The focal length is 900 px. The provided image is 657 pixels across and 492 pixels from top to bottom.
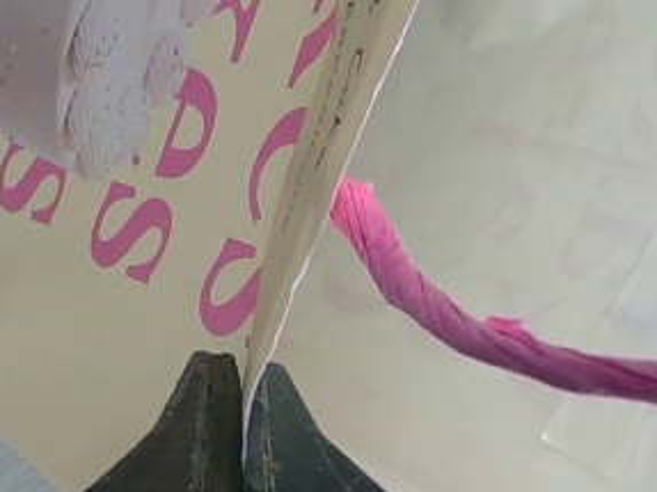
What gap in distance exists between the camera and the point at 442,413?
0.739ft

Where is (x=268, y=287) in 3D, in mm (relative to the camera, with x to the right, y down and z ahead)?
(-9, 6, 130)

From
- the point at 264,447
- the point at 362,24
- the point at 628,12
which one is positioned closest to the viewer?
the point at 264,447

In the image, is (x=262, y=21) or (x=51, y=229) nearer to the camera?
(x=262, y=21)

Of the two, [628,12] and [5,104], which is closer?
[5,104]

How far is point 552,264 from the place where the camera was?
0.227 m

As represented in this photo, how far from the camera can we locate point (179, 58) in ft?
0.499

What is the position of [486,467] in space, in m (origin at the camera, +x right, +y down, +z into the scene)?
(0.038, 0.054, 0.221)

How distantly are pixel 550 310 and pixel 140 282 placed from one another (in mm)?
115

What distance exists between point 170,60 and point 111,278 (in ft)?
0.129

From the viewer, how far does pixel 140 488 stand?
0.286 feet

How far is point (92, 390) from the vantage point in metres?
0.155

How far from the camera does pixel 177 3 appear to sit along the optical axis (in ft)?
0.504

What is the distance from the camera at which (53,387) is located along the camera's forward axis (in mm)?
161

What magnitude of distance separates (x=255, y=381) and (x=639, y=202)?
13.3 centimetres

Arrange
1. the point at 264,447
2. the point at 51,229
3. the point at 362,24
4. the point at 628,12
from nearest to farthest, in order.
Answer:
the point at 264,447 < the point at 362,24 < the point at 51,229 < the point at 628,12

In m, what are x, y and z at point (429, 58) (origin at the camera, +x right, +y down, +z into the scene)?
(0.025, -0.047, 0.231)

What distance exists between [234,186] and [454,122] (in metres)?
0.105

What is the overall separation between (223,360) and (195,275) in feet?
0.050

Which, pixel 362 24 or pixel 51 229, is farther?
pixel 51 229

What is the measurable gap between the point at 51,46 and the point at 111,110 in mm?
21

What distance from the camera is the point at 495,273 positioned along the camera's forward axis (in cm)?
23.1

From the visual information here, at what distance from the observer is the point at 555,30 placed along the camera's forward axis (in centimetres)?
22.7
